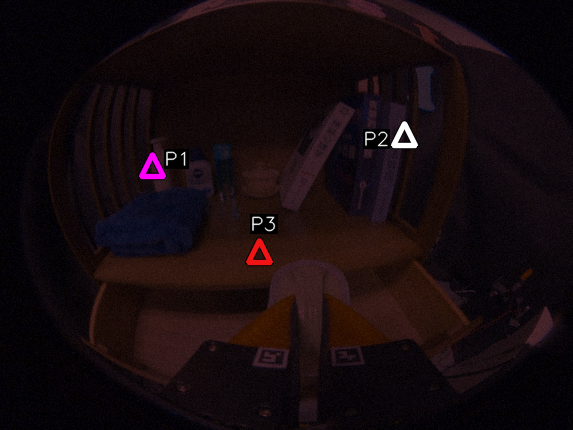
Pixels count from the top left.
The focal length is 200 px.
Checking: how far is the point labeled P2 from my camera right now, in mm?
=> The depth is 254 mm.
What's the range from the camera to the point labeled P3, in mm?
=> About 262 mm.
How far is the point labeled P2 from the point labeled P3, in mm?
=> About 310 mm, straight-line.
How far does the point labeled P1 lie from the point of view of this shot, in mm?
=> Around 360 mm.
